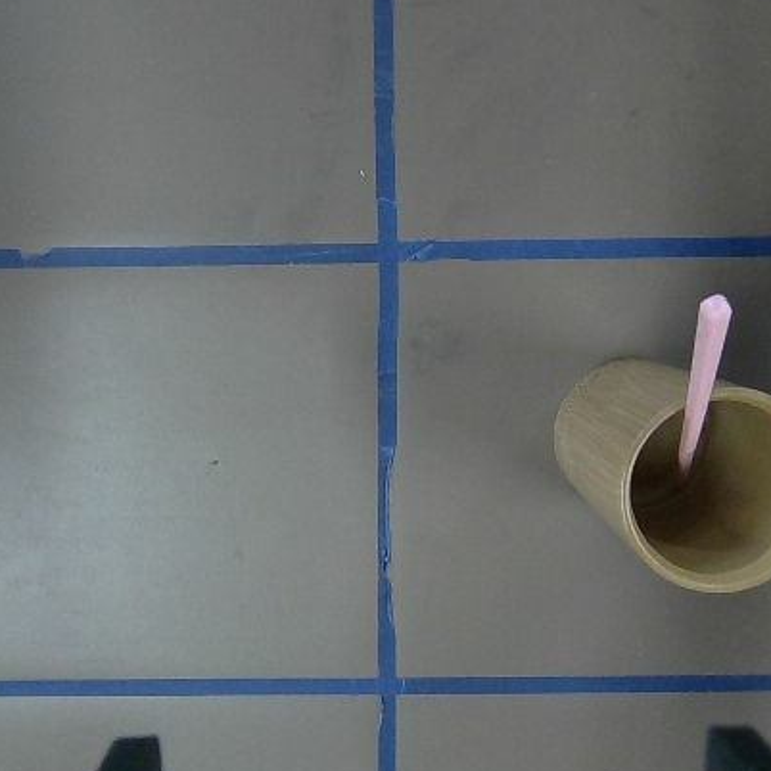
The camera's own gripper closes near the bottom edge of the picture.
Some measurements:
**In which direction and by how much should the end effector translate sideways to align with the cylinder at x=704, y=478 in inches? Number only. Positive means right.**
+6.2

**What forward advance puts the fingertips level with the cylinder at x=704, y=478 in inches? Number only.**
11.1

